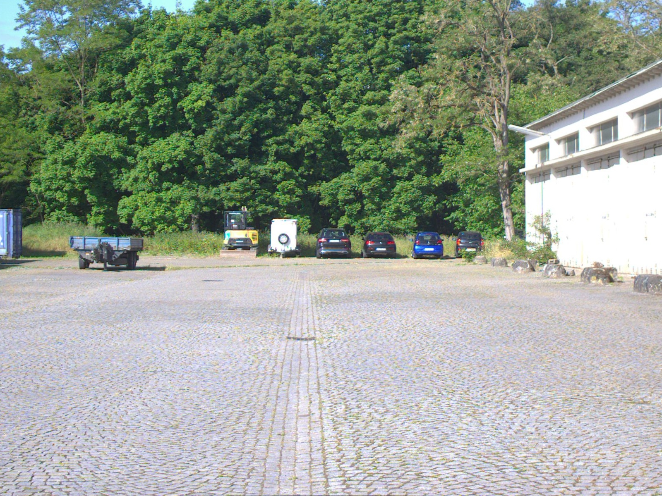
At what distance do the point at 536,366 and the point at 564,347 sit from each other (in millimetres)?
2187

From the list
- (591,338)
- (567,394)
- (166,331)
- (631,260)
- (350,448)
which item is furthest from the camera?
(631,260)

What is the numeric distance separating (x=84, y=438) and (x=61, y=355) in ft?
24.5

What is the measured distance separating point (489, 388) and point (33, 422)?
4.49 m

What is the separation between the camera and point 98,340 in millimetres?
20099

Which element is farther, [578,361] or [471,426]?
[578,361]

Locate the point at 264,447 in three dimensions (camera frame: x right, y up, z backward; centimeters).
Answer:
(-48, -144, -1025)

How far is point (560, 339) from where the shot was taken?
62.6ft

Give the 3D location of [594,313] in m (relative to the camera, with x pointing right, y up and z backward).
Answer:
(4.52, -1.11, -24.34)

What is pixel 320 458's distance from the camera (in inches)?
384

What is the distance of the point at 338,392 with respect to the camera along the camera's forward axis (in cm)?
1373

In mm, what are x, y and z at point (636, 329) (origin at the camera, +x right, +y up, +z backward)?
(4330, -1152, -20130)

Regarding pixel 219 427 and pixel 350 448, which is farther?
pixel 219 427

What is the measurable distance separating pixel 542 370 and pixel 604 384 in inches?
61.8

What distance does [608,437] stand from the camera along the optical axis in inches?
403

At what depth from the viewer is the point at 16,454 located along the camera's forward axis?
9690 mm

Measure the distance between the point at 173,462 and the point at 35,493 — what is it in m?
1.32

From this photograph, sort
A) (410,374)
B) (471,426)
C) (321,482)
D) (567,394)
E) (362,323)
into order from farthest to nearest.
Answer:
(362,323) > (410,374) > (567,394) > (471,426) > (321,482)

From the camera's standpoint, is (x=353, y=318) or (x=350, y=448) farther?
(x=353, y=318)

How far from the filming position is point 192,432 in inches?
426

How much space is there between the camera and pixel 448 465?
920 centimetres

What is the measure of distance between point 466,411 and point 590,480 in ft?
11.3

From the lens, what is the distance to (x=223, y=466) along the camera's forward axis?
9.40m
